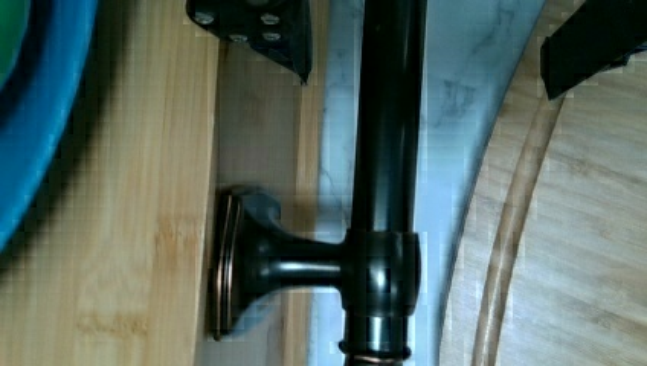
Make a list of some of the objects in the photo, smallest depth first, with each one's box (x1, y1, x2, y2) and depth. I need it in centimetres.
- blue bowl: [0, 0, 98, 252]; 12.0 cm
- bamboo board: [0, 0, 218, 366]; 13.0 cm
- black metal bar: [351, 0, 426, 232]; 15.4 cm
- black metal bar: [262, 238, 342, 288]; 15.7 cm
- bamboo board: [441, 0, 647, 366]; 20.6 cm

